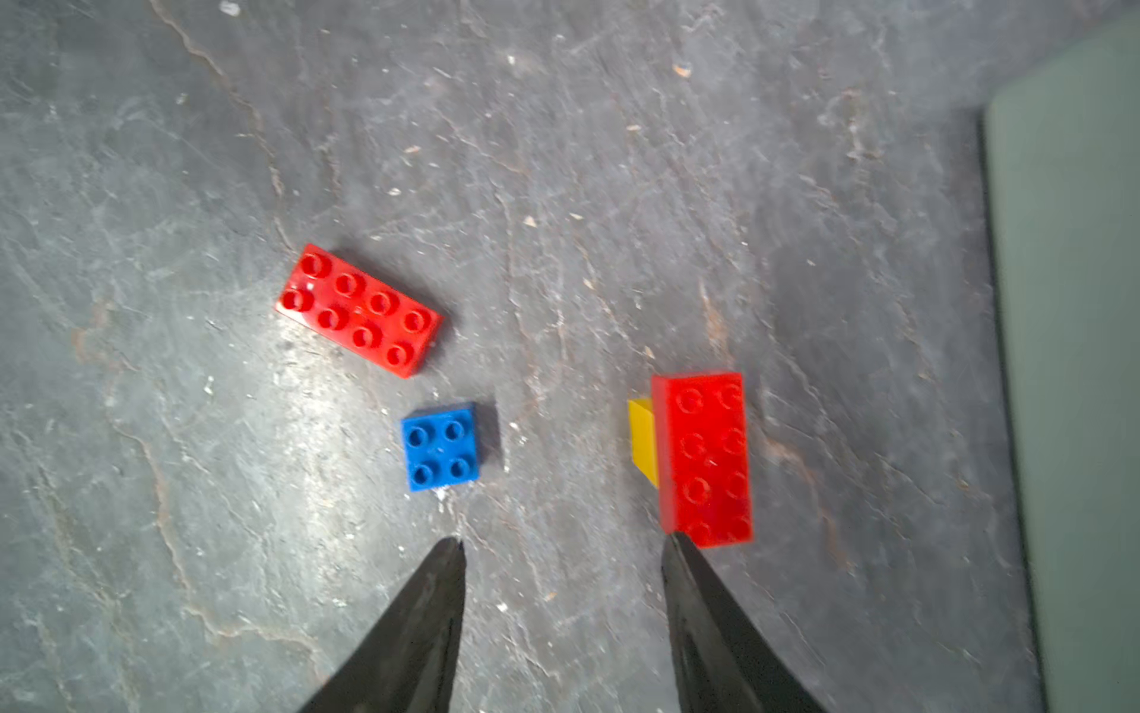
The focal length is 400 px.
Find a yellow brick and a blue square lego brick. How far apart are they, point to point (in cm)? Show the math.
Yellow brick: pixel (643, 441), depth ≈ 19.3 cm
Blue square lego brick: pixel (441, 454), depth ≈ 18.3 cm
Difference in the image plane ≈ 9.5 cm
Depth difference = 19.3 - 18.3 = 1.0 cm
Straight-line distance = √(difference in the image plane² + depth difference²) = √(9.5² + 1.0²) = 9.6 cm
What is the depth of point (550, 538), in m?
0.208
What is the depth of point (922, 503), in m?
0.234
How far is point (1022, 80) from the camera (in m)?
0.208
